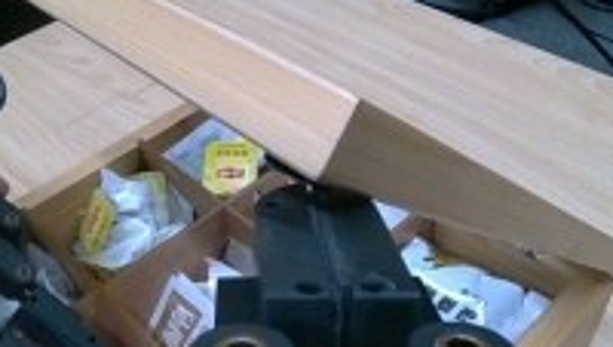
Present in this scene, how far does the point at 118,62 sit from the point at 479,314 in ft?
1.278

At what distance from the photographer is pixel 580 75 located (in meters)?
0.502

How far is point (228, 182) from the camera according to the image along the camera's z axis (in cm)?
34.3

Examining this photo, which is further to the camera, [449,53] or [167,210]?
[449,53]

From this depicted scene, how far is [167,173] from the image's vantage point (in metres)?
0.338

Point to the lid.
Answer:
(111, 19)

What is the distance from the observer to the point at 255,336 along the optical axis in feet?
0.232

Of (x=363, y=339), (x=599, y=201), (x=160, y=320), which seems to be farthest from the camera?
(x=599, y=201)

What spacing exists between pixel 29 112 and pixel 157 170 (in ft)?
0.705

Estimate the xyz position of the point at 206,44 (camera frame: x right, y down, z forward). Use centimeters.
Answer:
(-1.4, -1.8, 9.4)

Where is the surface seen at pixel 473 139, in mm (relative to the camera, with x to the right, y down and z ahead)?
(110, -22, 453)

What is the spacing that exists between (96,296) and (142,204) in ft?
0.206

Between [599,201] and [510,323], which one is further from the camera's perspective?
[599,201]

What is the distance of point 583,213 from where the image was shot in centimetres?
39.8

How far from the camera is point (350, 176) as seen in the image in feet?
0.297

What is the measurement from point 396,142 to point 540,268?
0.208 metres

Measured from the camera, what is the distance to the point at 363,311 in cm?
7.6

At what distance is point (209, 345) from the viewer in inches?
2.70
